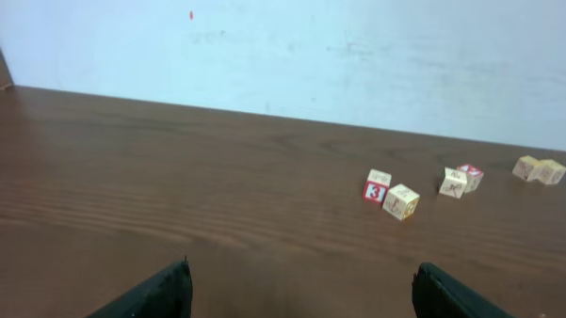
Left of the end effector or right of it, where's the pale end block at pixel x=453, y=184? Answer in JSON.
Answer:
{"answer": "right"}
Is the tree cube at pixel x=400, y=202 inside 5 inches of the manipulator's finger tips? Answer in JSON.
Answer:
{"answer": false}
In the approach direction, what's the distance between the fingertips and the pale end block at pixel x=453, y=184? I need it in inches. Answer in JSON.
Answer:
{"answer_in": 12.1}
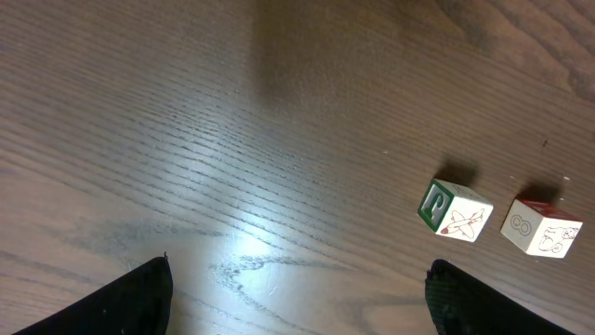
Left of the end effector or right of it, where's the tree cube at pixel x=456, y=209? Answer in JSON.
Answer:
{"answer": "right"}
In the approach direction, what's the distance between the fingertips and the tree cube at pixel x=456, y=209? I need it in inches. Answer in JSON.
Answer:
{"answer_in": 3.7}
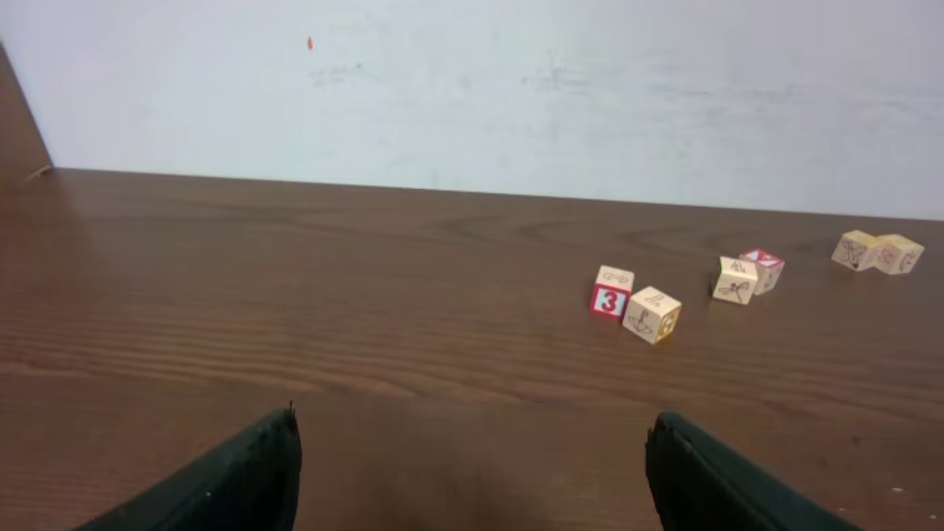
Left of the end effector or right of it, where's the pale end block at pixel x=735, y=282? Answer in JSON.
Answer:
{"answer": "right"}
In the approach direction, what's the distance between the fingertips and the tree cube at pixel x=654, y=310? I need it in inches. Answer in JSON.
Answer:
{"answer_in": 9.7}
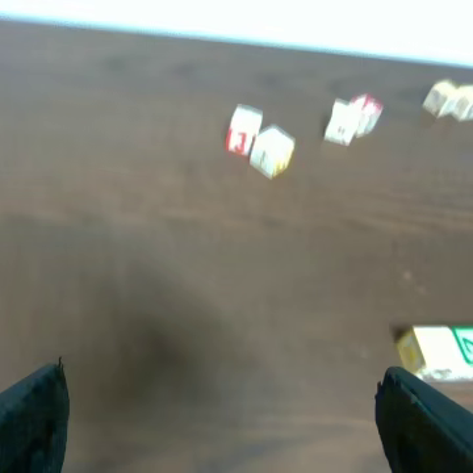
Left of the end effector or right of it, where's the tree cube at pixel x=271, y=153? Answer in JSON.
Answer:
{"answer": "right"}
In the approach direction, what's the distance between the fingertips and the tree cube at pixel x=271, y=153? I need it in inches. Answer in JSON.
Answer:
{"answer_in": 13.5}
